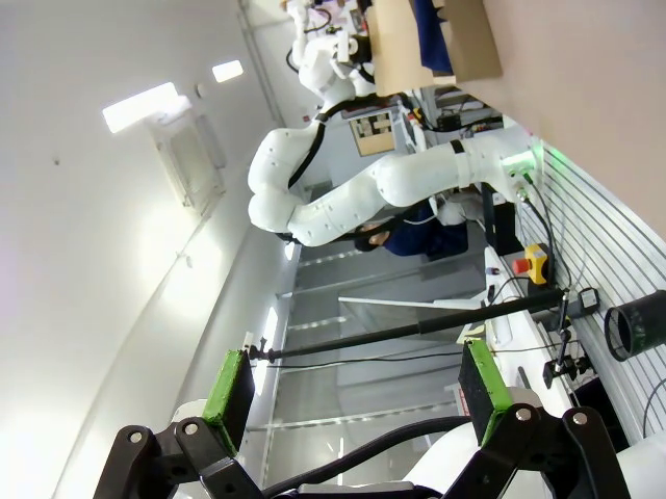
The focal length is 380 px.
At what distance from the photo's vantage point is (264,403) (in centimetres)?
316.7

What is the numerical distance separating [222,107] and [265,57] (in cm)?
209.7

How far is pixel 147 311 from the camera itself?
7.117 feet

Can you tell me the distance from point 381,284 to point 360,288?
0.788ft

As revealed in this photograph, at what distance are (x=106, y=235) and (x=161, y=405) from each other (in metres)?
1.087

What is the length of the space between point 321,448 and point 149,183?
241.4 centimetres

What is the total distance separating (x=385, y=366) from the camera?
331.6cm

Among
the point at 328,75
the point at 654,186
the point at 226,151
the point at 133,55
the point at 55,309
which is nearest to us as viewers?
the point at 654,186

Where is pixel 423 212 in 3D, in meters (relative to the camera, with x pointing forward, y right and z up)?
(2.970, 0.714, 0.356)

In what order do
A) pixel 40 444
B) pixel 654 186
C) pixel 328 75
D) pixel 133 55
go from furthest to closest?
pixel 133 55 > pixel 40 444 > pixel 328 75 > pixel 654 186

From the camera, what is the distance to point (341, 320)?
154.33 inches

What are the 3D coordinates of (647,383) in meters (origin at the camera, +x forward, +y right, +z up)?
(0.460, 0.536, -0.215)

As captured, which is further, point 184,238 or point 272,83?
point 272,83

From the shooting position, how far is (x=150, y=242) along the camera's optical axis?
2.345m

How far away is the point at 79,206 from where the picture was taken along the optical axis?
177.0 cm

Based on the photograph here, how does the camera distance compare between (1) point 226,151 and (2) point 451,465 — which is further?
(1) point 226,151

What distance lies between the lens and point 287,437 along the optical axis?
2937 mm

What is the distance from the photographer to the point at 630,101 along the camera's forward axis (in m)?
0.247

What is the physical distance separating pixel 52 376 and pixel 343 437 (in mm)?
2203

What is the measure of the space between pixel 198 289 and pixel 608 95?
286.2 cm

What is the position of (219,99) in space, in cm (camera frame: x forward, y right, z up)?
(383.4, -127.3, 175.1)

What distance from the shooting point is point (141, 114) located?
243.7 centimetres
